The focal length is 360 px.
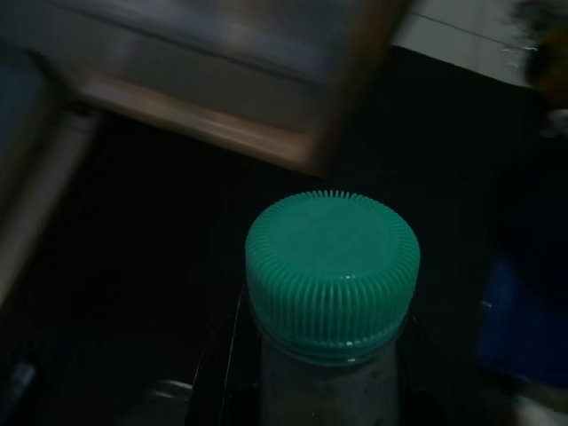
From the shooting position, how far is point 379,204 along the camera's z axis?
8.0 centimetres

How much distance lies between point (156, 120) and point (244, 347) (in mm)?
525

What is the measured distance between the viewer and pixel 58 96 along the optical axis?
547mm

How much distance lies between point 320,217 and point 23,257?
23.04 inches

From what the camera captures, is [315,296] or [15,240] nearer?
[315,296]

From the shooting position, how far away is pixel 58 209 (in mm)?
542

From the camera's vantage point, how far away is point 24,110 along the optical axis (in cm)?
50.9

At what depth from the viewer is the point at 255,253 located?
6.9 centimetres

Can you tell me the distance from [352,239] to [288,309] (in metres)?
0.02

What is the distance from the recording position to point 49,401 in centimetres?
45.8

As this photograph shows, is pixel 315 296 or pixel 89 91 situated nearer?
pixel 315 296

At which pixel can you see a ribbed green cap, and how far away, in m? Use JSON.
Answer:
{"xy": [334, 265], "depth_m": 0.063}

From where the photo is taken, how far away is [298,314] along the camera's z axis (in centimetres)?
6.1

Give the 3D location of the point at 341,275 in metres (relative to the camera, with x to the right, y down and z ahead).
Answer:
(0.010, 0.011, 0.061)

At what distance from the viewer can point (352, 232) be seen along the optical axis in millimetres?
70

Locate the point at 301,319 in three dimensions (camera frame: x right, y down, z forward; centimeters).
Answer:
(0.3, 1.9, 6.2)
